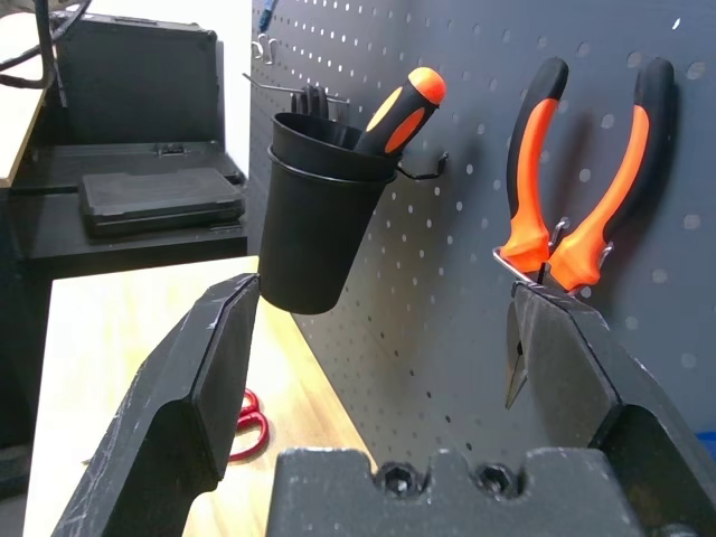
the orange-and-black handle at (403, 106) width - 24 mm.
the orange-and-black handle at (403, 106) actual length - 53 mm.
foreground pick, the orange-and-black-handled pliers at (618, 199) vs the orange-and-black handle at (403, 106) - The orange-and-black-handled pliers.
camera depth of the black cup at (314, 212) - 262 mm.
